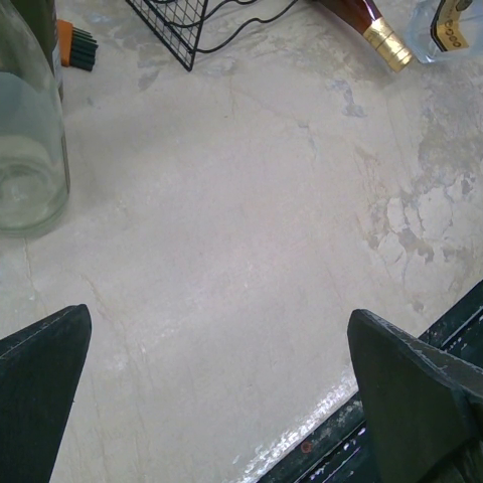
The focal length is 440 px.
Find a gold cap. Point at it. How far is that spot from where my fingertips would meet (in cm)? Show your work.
Where the fingertips would meet: pixel (218, 315), depth ≈ 14.8 cm
Gold cap: pixel (380, 35), depth ≈ 51.8 cm
Ahead = object depth - fingertip depth = 51.8 - 14.8 = 37.0 cm
Right of the fingertips ≈ 17.7 cm
Down from the fingertips ≈ -27.3 cm
Total distance = √(ahead² + right² + down²) = √(37.0² + 17.7² + (-27.3)²) = 49.3 cm
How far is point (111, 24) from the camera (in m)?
0.460
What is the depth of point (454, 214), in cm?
51.5
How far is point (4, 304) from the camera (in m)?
0.338
